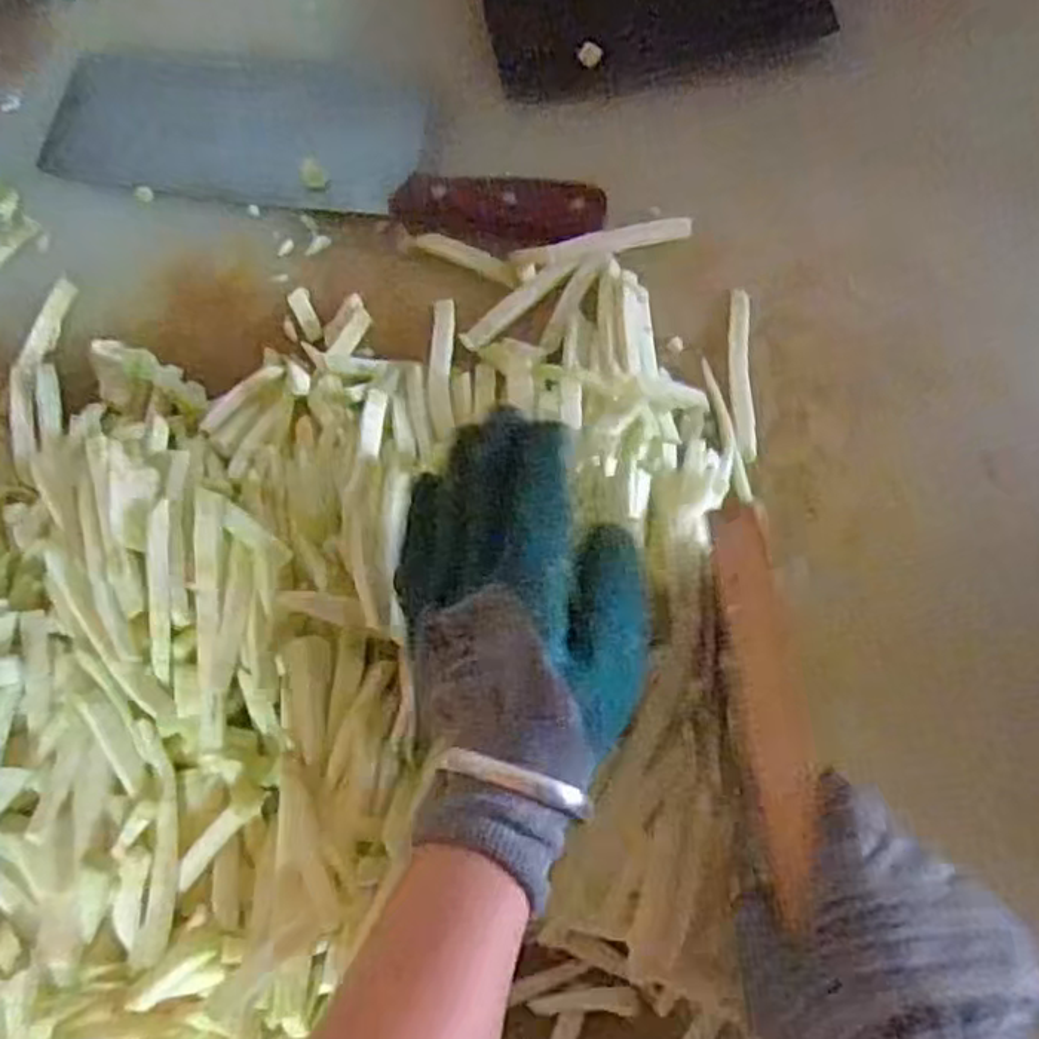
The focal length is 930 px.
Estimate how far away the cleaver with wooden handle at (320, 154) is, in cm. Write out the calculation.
Opposite edges: (56, 107), (606, 193)
True span ≈ 33.1 cm
Span in the image = √((606 − 56)² + (193 − 107)²) = 557 px
Depth = focal length × true span ÷ span in the image = 930 × 33.1 ÷ 557 = 55.3 cm
